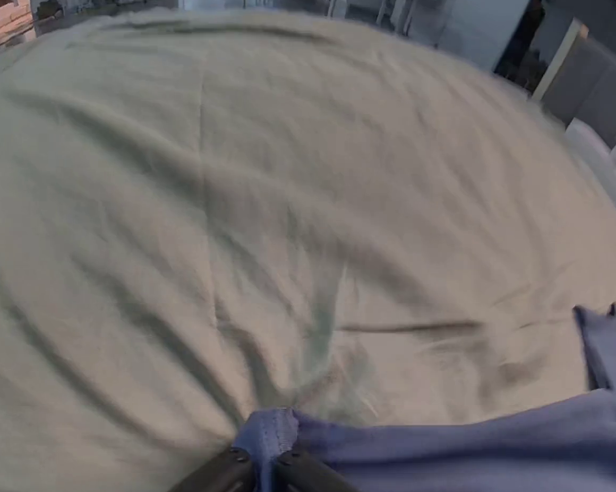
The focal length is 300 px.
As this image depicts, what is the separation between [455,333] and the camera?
141mm

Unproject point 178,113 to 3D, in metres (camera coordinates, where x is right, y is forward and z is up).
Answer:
(-0.088, 0.190, 0.098)

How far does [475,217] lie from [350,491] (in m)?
0.20

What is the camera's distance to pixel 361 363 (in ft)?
0.39

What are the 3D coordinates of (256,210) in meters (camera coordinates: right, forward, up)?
(-0.025, 0.146, 0.018)

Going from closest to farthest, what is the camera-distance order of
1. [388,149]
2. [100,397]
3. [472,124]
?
[100,397] → [388,149] → [472,124]

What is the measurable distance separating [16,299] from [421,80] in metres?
0.50

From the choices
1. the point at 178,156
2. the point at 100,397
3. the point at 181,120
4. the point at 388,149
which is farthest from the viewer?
the point at 388,149

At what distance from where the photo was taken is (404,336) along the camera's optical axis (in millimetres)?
136

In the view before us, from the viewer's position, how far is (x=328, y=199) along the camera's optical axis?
0.539 ft

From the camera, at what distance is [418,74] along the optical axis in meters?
0.41

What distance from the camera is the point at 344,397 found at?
0.360 feet

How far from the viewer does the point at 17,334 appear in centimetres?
8.1

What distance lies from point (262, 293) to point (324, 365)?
4.0 centimetres

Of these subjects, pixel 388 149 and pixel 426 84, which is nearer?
pixel 388 149

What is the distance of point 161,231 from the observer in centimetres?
12.6

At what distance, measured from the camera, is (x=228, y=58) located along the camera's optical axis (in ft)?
0.92

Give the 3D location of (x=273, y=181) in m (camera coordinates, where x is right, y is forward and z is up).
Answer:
(-0.018, 0.162, 0.036)

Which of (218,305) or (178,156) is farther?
(178,156)

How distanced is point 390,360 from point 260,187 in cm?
10.6

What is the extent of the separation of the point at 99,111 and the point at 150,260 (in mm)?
157

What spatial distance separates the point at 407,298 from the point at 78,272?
15.1 cm
